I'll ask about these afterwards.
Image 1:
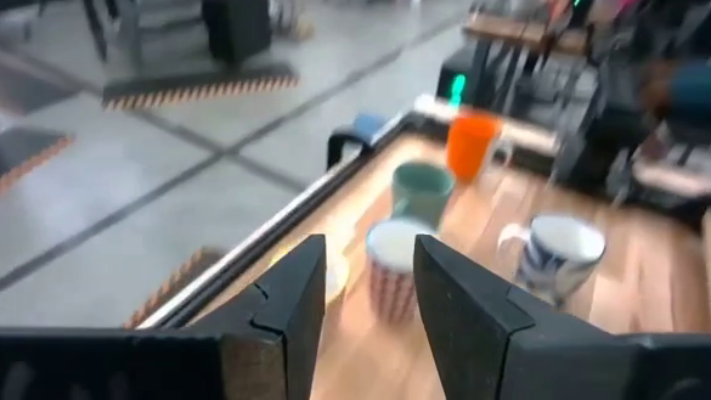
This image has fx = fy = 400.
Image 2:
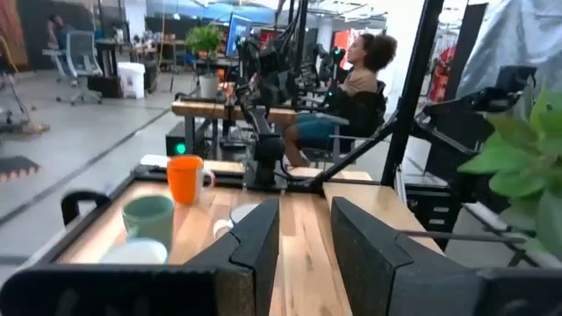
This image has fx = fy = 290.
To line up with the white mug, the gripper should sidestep left.
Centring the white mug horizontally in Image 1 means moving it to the left.
